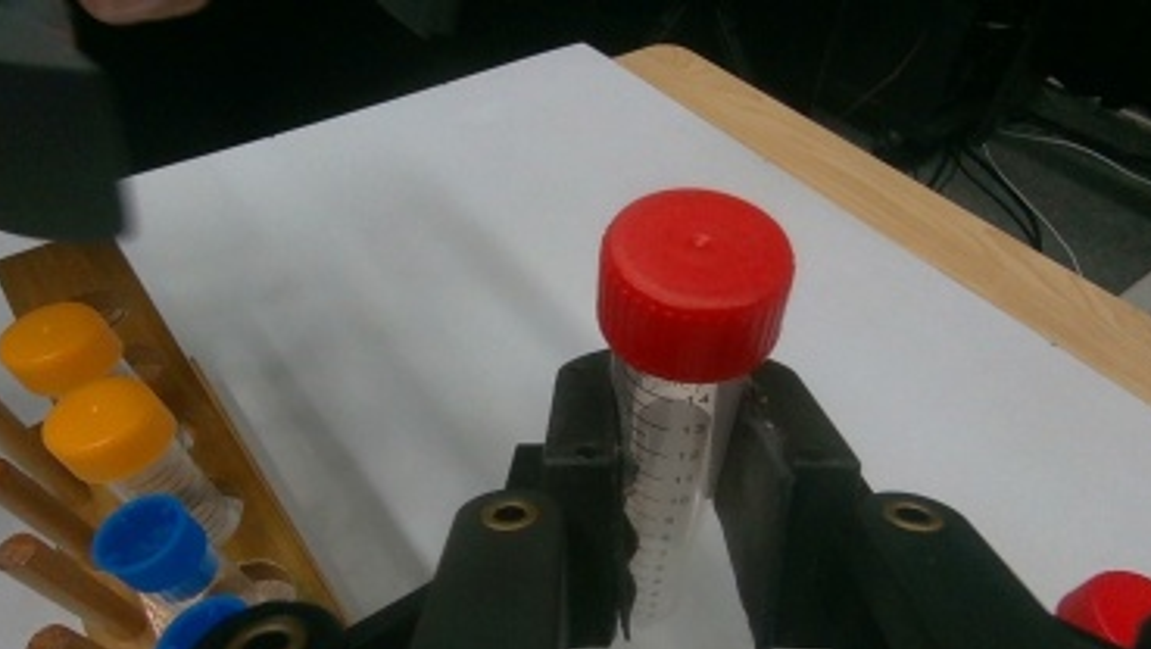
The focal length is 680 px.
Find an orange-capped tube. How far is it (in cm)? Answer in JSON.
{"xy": [110, 429], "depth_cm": 13.6}
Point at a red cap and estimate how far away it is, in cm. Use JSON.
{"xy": [709, 338], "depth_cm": 6.8}
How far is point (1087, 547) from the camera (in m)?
0.271
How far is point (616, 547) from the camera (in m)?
0.077
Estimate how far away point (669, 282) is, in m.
0.067
